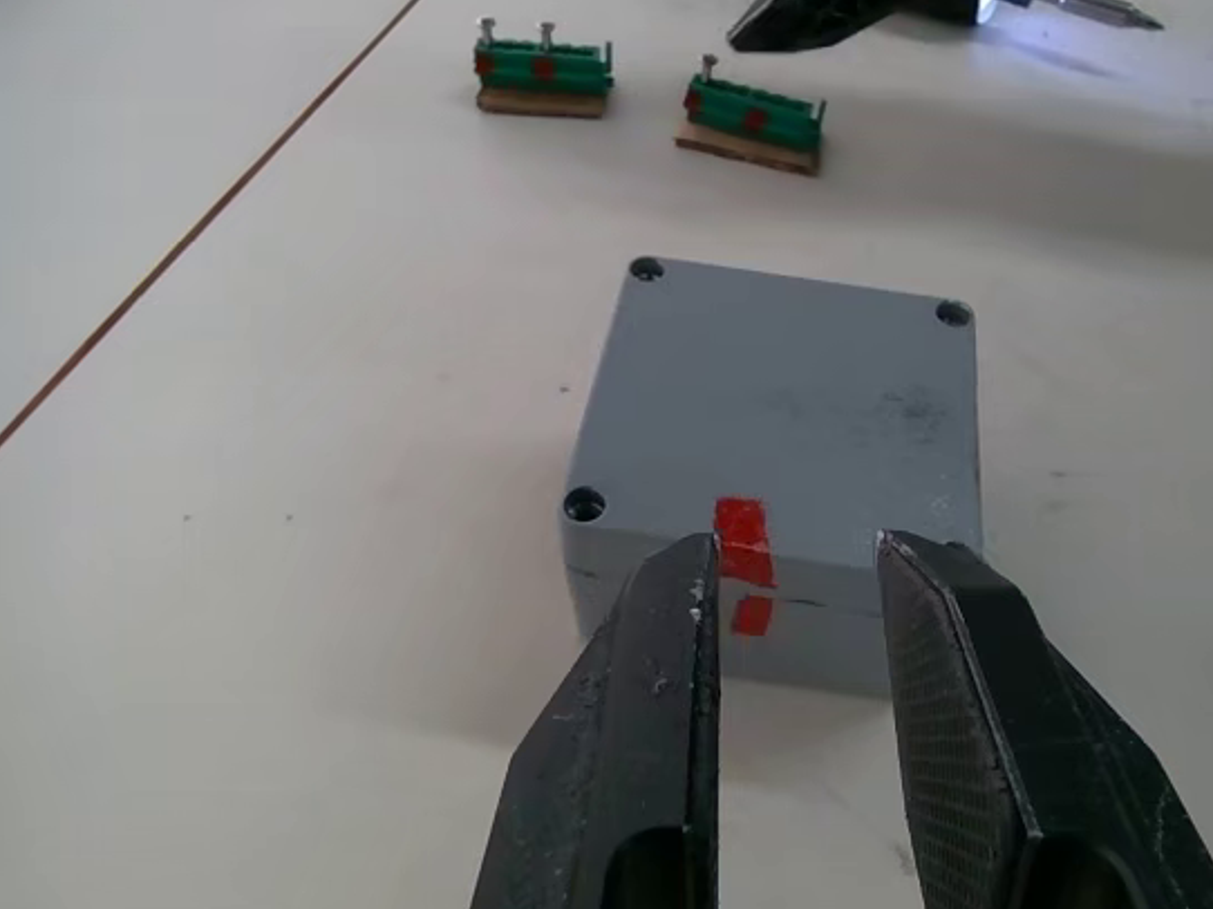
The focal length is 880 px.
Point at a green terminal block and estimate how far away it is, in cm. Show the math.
Position in the image: (542, 77)
Edges: (476, 64), (612, 74)
Size in pixels = √((612 − 476)² + (74 − 64)²) = 136 px
True size ≈ 4.6 cm
Distance = focal length × true size ÷ size in pixels = 880 × 4.6 ÷ 136 = 29.8 cm
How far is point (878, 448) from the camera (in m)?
0.17
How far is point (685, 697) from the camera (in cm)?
6.8
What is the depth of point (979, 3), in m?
0.35
